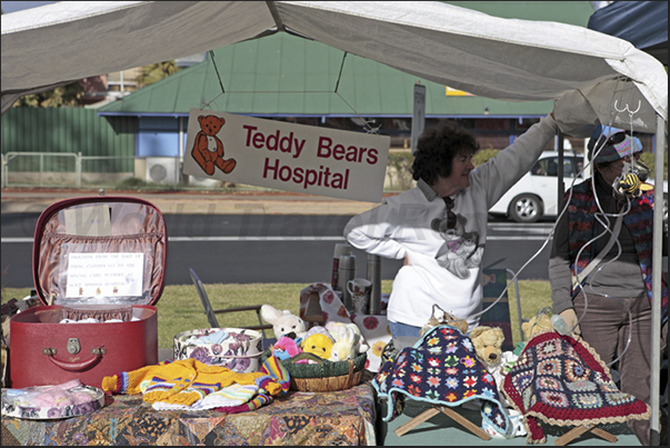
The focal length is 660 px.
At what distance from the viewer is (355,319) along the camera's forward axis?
12.5 ft

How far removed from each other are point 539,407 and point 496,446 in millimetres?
224

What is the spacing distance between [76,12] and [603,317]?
2766 mm

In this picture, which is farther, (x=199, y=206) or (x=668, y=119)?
(x=199, y=206)

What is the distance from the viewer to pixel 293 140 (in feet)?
12.2

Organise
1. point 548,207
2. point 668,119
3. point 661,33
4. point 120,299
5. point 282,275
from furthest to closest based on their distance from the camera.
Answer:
point 548,207 → point 282,275 → point 661,33 → point 120,299 → point 668,119

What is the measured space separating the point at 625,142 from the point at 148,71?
2803 cm

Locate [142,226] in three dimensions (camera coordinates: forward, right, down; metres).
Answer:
(3.26, -0.95, 0.01)

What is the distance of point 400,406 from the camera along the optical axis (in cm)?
273

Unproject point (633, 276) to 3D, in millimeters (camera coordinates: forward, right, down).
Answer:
(3312, 1494, 261)

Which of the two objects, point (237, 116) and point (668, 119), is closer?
point (668, 119)

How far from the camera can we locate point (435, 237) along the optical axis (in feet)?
10.6

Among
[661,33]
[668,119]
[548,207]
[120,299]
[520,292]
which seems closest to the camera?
[668,119]

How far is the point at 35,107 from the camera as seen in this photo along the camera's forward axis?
24531 mm

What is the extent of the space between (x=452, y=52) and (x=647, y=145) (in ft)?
71.4

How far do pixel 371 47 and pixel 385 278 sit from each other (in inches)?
244

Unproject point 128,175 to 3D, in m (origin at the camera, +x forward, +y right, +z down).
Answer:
(22.28, -6.95, -1.64)

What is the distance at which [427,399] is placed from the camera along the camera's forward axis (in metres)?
2.56

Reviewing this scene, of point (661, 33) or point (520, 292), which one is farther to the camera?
point (520, 292)

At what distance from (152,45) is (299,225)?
11797mm

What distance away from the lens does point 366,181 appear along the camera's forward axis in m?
3.71

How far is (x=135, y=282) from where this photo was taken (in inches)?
123

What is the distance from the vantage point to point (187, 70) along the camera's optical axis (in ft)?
74.7
